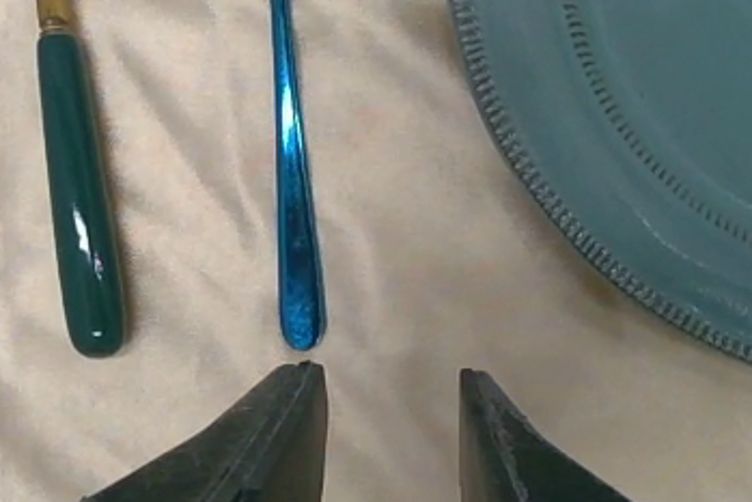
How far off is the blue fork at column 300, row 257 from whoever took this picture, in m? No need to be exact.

~0.22 m

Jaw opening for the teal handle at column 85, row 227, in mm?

~13 mm

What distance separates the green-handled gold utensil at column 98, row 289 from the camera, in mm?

~209 mm

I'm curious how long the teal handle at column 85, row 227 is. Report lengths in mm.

~82 mm

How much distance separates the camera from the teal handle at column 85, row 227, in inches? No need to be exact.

~8 in

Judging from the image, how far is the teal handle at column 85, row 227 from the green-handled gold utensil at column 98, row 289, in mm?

~16 mm

